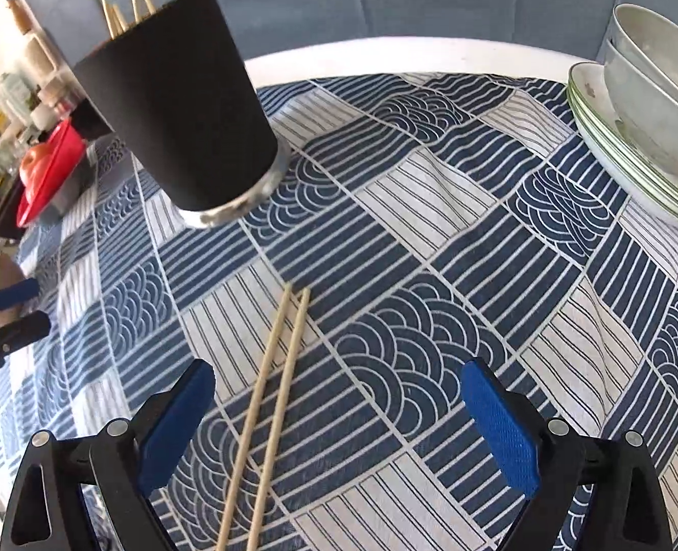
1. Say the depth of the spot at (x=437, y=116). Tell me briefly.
Looks like 9.7 inches.
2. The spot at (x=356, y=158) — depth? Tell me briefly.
I'd estimate 9.3 inches.
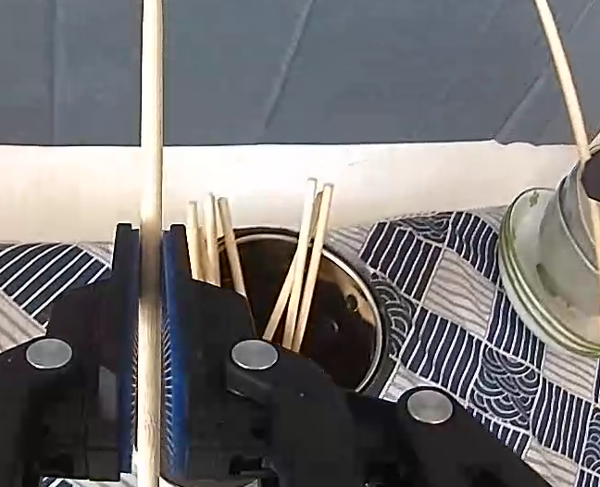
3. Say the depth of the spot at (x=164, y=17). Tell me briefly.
Looks like 15.6 inches.
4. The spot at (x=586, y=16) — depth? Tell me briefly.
I'd estimate 23.0 inches.
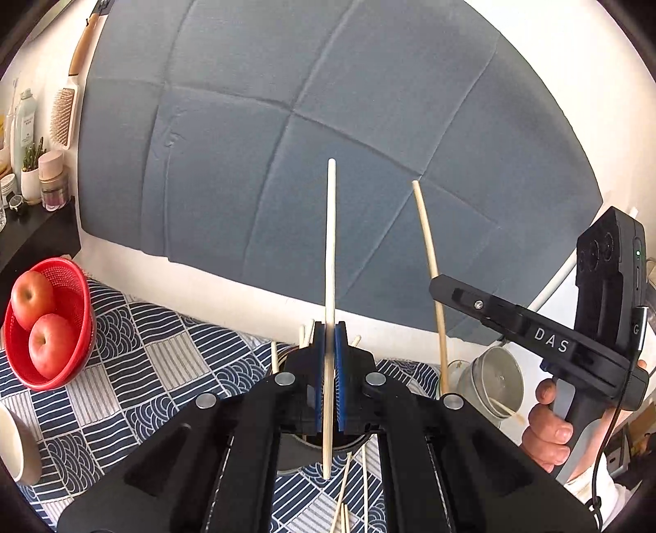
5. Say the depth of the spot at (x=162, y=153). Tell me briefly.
Looks like 11.4 inches.
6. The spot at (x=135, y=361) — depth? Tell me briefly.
I'd estimate 10.0 inches.
